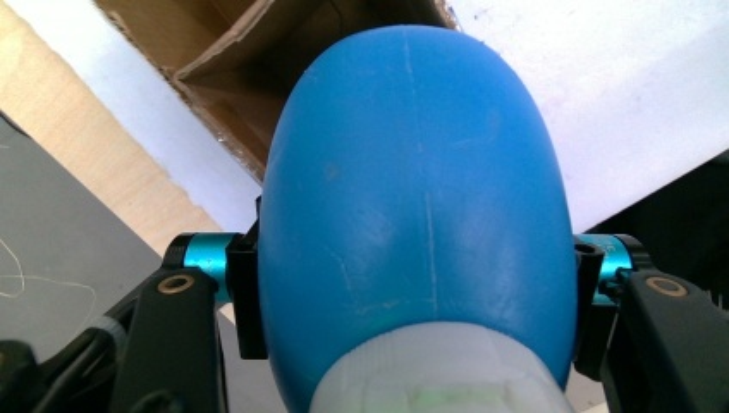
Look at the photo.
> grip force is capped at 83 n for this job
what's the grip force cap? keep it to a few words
83 n
> How much extra distance from the camera does the surface at <544, 112> have compared with the surface at <227, 26>? A rough figure will do.
5 cm.
> how far away is the surface at <623, 88> from the surface at <79, 21>
A rough figure will do.
43 cm.
> Does the surface at <291, 310> appear closer to the camera than the surface at <79, 21> in this picture? Yes or no?
Yes.
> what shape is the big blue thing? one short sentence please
it's a rounded oval, kind of like an egg.
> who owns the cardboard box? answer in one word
unknown
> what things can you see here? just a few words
blue object with whitish end, gripper, cardboard box, white and wooden surfaces
